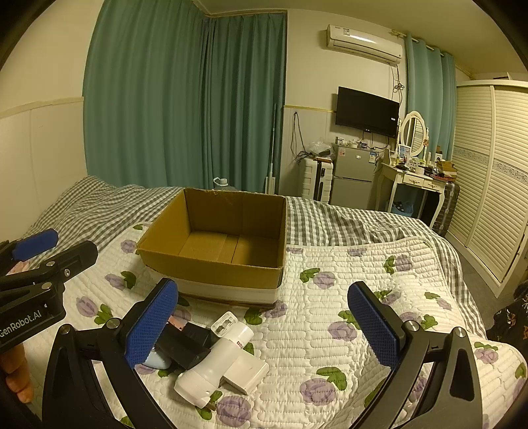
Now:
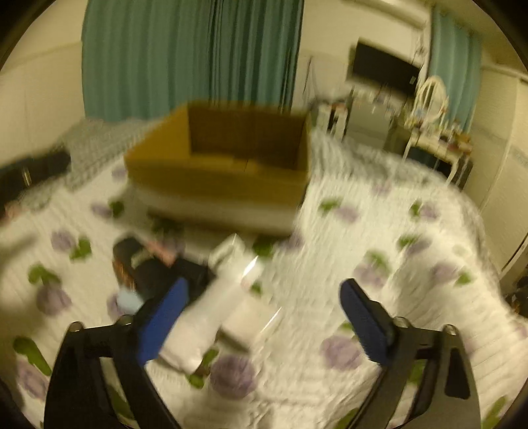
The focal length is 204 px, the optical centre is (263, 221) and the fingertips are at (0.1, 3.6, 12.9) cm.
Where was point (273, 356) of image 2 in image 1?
[263, 395]
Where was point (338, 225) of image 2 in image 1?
[316, 289]
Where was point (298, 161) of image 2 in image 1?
[280, 240]
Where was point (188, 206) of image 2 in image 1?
[190, 287]
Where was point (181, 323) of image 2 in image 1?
[194, 373]
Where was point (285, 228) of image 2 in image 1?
[269, 302]
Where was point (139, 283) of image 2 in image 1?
[158, 347]
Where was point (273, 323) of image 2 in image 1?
[262, 372]
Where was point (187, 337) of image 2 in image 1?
[198, 383]
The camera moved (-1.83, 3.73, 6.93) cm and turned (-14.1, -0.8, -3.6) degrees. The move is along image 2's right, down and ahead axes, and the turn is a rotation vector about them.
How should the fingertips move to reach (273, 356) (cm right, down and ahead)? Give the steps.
In image 1: (263, 395)
Lens distortion: too large to triangulate
Depth ≈ 16.4 cm
Right of the camera ≈ 0.9 cm
Down from the camera ≈ 12.8 cm
From the fingertips = (right, down, depth) - fingertips = (0.9, 12.8, 16.4) - (0.1, 3.6, 12.9) = (0.8, 9.2, 3.5) cm
Between the fingers? no
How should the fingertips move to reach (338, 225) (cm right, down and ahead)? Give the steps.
In image 1: (316, 289)
Lens distortion: small
With the camera's turn undone = (316, 289) rotated by (14.1, 0.8, 3.6) degrees = (314, 240)
Shift in x = 314 - 338 = -24 px
Pixels from centre = 314 - 263 = 51 px
Depth = (focal length * move right - pixels from centre * move ahead) / shift = (204 * (-1.83) - 51 * 6.93) / (-24) = (-373.32 - 353.43) / (-24) = -726.75 / (-24) = 30.3 cm
Right of the camera ≈ 11.5 cm
Down from the camera ≈ 0.6 cm
From the fingertips = (right, down, depth) - fingertips = (11.5, 0.6, 30.3) - (0.1, 3.6, 12.9) = (11.4, -3.0, 17.4) cm
Between the fingers? no
